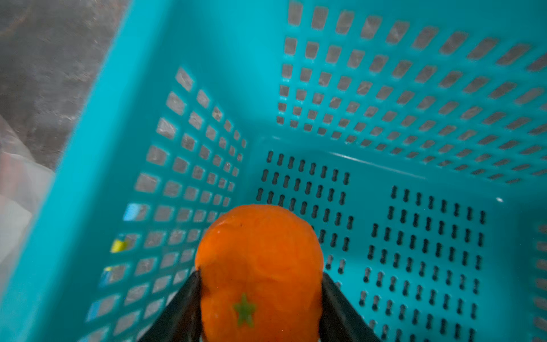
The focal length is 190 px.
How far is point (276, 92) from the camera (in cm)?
11.6
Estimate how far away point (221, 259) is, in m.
0.08
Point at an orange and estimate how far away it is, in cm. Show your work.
Location: (259, 255)
Edge pixels: (200, 273), (322, 273)
Apparent size = 322 - 200 = 122 px
Physical size ≈ 4.9 cm
Distance from the camera = focal length * physical size / apparent size = 190 * 4.9 / 122 = 7.6 cm
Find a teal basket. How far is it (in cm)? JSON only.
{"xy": [401, 188], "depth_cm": 14.8}
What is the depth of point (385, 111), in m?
0.11
